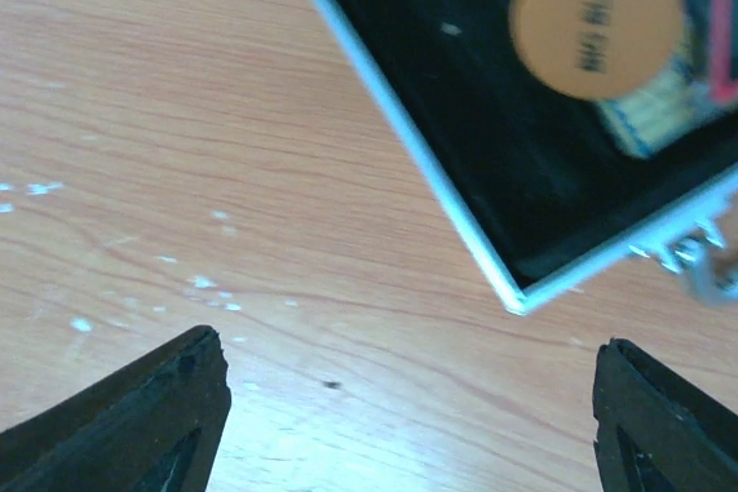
the open metal case seen at (421, 107) offset from the fingertips along pointing direction - 0.09 m
Wrist image vertical direction from the tool axis for the open metal case seen at (421, 107) - Up
